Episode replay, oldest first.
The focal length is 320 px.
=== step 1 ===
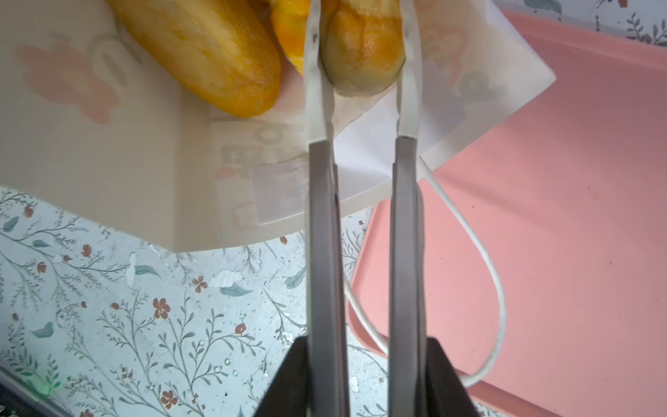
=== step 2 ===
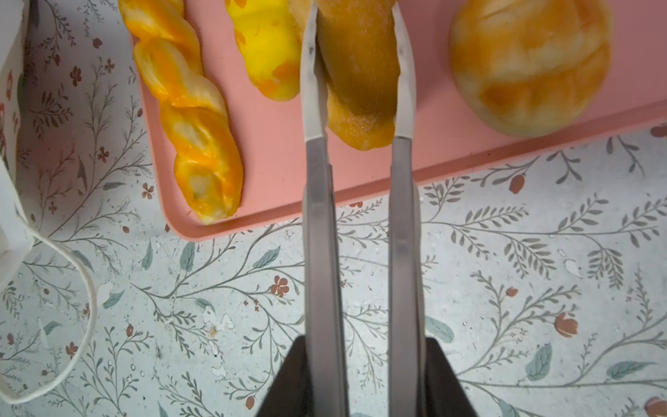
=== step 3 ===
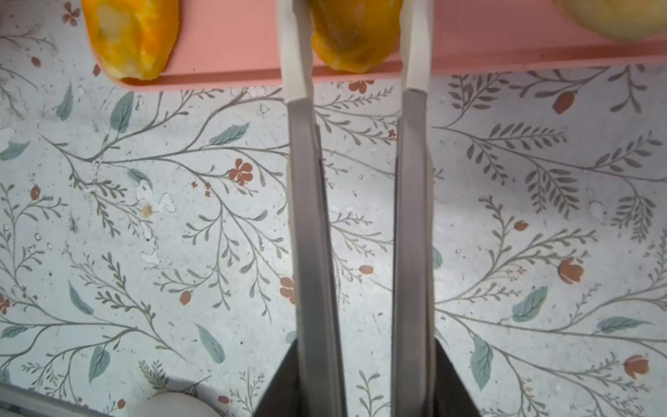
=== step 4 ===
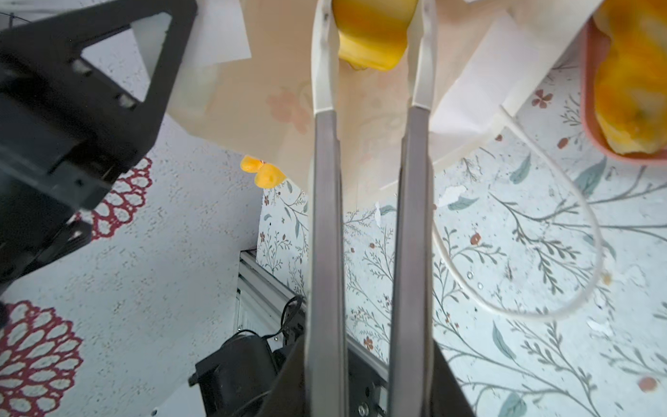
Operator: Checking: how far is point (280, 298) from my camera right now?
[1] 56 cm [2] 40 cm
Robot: 1
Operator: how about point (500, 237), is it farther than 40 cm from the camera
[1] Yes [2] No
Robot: 2
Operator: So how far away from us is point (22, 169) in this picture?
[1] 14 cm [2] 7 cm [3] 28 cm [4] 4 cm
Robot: 1
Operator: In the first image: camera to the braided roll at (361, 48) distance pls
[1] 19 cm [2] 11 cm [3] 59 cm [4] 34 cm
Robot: 2
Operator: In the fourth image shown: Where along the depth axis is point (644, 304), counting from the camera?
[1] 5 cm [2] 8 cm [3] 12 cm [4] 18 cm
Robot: 4
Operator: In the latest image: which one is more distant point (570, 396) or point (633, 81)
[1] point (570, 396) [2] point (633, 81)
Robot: 1
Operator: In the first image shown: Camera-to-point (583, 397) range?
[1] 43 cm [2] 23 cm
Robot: 2
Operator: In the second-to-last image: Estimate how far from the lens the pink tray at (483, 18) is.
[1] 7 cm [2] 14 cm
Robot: 2
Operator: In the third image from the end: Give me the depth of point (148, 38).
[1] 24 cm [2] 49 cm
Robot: 1
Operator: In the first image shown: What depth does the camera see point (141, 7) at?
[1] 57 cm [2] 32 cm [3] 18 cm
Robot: 3
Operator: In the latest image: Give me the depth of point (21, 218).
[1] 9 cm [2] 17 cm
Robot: 2
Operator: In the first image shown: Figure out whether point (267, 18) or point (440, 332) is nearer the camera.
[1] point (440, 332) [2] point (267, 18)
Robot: 2
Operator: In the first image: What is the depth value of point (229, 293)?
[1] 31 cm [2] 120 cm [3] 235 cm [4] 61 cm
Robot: 1
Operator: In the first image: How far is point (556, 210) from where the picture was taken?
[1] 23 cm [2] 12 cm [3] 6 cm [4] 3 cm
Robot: 1
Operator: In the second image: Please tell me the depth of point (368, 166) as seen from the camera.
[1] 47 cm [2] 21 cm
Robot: 2
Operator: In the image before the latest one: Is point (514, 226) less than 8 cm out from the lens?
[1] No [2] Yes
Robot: 1
